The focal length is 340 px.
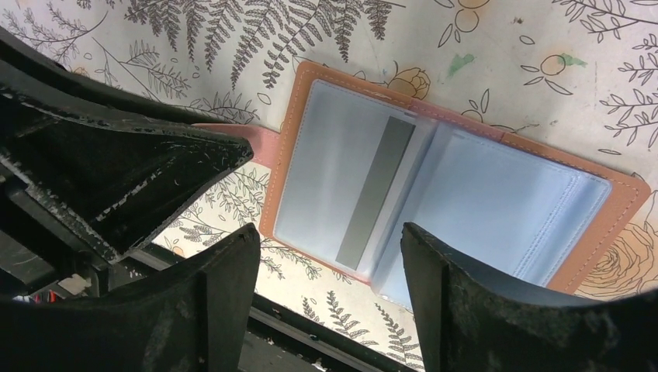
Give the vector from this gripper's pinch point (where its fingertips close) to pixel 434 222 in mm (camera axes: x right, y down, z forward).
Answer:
(49, -3, 10)

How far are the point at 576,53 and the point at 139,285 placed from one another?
169 mm

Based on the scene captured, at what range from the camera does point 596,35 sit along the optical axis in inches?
4.98

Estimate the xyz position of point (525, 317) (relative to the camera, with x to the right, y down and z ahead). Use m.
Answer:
(0.031, 0.021, 0.054)

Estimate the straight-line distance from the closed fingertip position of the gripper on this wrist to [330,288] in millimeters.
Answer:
70

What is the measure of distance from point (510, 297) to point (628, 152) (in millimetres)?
114

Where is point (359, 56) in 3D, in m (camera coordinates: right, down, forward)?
(0.013, -0.063, 0.159)

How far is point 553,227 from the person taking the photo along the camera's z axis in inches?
5.57

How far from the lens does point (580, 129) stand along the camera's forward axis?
0.450 feet

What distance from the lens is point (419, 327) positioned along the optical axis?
0.121 m

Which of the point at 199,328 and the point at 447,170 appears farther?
the point at 447,170

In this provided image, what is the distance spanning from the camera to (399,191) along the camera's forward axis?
6.47 inches

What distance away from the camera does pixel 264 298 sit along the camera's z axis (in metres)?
0.229

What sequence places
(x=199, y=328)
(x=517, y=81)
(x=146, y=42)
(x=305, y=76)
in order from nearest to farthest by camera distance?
1. (x=199, y=328)
2. (x=517, y=81)
3. (x=305, y=76)
4. (x=146, y=42)

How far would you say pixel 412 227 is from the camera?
13.7cm

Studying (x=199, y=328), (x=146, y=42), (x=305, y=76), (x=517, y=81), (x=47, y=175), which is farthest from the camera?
(x=146, y=42)

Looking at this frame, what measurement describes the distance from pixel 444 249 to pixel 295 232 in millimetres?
103

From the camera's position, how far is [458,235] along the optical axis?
157mm

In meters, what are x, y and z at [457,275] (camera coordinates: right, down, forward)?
(0.032, 0.022, 0.087)

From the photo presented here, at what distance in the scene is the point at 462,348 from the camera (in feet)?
0.265

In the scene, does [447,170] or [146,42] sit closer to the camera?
[447,170]

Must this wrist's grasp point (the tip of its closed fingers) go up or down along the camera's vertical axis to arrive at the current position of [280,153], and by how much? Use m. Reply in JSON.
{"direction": "up", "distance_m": 0.038}

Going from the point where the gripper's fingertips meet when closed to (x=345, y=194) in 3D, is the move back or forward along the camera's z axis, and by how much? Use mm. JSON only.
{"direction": "forward", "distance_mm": 25}

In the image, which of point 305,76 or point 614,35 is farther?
point 305,76

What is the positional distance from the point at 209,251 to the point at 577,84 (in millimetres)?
154

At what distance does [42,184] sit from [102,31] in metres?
0.141

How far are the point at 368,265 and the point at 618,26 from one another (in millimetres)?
146
